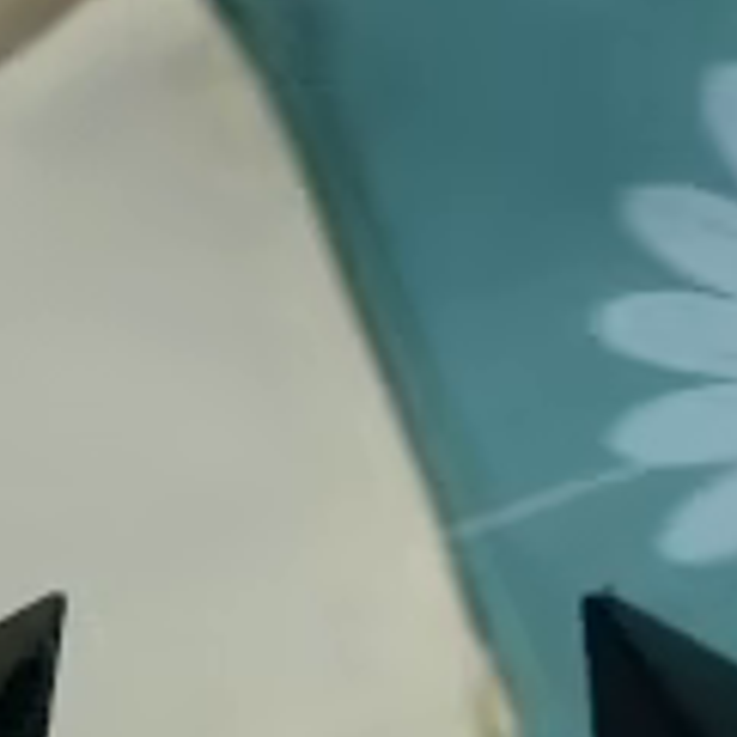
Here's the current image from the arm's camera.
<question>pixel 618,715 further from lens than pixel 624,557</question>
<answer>no</answer>
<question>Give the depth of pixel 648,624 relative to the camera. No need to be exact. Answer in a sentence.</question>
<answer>The camera is 19 centimeters from pixel 648,624.</answer>
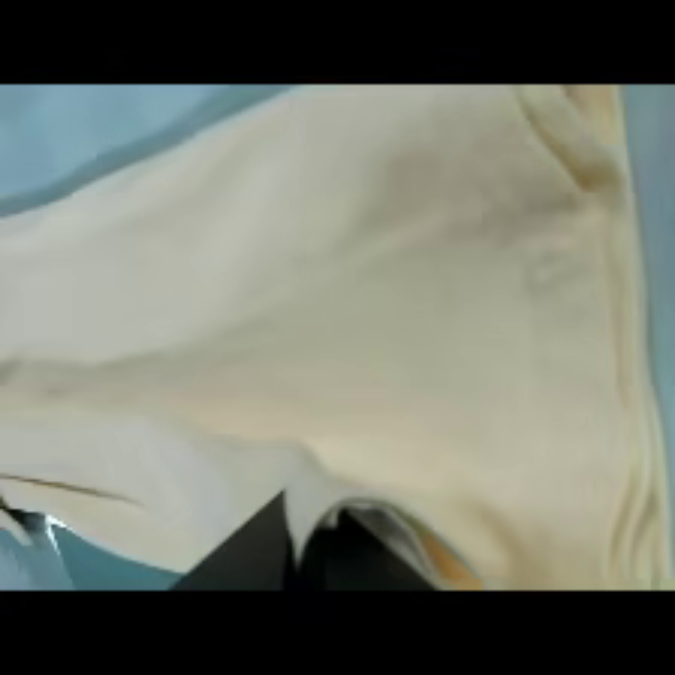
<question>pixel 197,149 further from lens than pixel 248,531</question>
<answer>yes</answer>
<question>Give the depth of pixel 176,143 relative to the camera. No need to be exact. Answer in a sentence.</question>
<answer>The camera is 27 centimeters from pixel 176,143.</answer>
